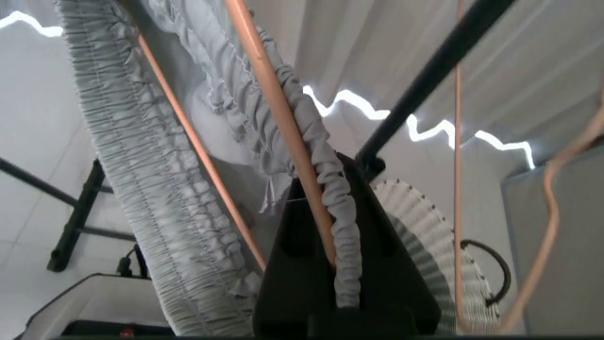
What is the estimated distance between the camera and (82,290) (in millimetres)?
715

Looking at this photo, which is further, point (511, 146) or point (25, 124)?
point (511, 146)

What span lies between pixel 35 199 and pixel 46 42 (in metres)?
0.655

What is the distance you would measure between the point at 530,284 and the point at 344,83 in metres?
1.049

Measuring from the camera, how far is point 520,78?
1.014 metres

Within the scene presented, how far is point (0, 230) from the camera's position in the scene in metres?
0.950

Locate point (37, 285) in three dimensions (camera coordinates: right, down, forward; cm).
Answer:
(-80.8, 35.6, 91.4)

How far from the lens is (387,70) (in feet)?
3.685

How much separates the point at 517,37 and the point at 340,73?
544 millimetres

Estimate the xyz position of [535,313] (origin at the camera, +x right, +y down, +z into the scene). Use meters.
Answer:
(0.852, 0.526, 1.099)

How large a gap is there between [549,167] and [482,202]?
275mm

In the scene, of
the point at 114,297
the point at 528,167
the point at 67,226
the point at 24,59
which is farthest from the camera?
the point at 528,167

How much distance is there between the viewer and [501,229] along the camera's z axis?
4.222 ft

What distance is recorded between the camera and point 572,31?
827mm

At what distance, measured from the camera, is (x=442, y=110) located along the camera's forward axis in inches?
49.58

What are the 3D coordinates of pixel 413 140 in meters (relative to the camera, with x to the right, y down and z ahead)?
(0.493, -0.127, 1.345)

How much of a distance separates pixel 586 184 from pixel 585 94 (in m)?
0.305

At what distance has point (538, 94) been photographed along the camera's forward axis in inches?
41.64

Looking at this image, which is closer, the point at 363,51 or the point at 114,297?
the point at 114,297

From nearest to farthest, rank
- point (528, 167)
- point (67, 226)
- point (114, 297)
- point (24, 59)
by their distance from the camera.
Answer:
point (114, 297) < point (67, 226) < point (24, 59) < point (528, 167)

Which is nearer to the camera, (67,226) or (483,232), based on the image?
(67,226)

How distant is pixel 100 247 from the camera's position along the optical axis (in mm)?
982

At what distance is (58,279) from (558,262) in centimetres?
166.7
